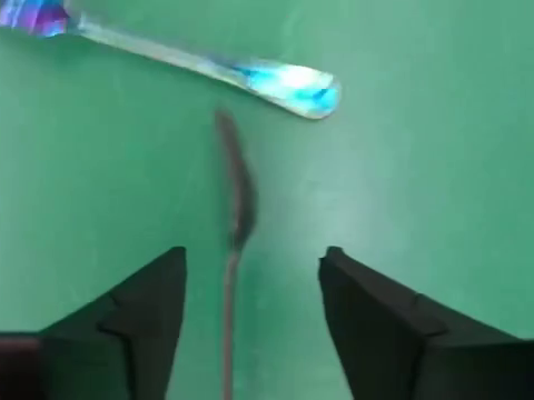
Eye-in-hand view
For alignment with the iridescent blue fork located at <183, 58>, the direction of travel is left.
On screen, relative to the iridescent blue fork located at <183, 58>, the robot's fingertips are lower.
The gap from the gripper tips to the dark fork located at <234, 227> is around 0.071 m.
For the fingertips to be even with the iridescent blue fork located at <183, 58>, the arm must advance 0.109 m.
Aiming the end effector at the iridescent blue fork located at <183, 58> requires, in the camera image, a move up.
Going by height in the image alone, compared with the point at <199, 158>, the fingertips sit lower.
